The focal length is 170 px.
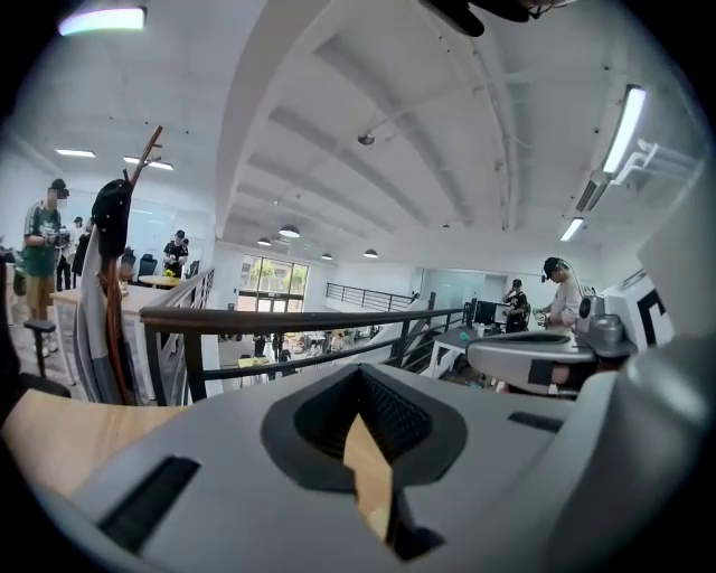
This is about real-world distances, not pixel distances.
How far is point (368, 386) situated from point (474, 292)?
6027 millimetres

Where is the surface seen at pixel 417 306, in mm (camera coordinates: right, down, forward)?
(1679, 642, 4429)

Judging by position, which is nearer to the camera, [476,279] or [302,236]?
[476,279]

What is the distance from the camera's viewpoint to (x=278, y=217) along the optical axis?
513.7 centimetres

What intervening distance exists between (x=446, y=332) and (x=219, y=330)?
2.171 metres

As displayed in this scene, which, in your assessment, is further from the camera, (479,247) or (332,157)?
(479,247)

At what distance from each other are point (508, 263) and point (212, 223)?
26.541 ft

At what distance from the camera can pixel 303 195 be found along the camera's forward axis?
13.447 feet

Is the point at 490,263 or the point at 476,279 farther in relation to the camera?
the point at 476,279

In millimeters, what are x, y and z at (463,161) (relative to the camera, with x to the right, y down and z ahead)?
(1883, -2135, 2275)

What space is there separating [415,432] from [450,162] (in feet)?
12.041

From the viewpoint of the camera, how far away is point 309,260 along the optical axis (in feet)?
21.568

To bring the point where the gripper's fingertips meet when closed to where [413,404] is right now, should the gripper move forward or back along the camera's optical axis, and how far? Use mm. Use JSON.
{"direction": "back", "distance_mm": 53}

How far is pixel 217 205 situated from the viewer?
209.1 centimetres

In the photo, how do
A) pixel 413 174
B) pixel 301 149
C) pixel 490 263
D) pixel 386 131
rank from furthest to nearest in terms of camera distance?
1. pixel 490 263
2. pixel 413 174
3. pixel 301 149
4. pixel 386 131

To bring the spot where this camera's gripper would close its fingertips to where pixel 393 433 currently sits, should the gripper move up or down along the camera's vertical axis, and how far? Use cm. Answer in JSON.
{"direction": "down", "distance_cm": 1.9}

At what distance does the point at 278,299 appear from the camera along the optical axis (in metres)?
6.252

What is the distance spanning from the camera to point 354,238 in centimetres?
684.2

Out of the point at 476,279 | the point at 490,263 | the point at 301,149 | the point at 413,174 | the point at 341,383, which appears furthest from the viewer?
the point at 476,279

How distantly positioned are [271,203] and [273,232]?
5.323ft

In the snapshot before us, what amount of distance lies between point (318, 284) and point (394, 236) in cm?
349.7

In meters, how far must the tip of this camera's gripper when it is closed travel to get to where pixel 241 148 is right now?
1.700

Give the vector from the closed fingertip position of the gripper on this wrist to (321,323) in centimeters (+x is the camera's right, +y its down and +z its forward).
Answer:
(-17.2, 14.0, 65.3)

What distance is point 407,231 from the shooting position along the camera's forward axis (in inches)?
226.52

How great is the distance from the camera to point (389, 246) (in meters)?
6.075

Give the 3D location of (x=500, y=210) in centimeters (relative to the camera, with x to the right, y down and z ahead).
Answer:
(338.7, -169.4, 305.5)

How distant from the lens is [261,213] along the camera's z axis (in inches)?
191.67
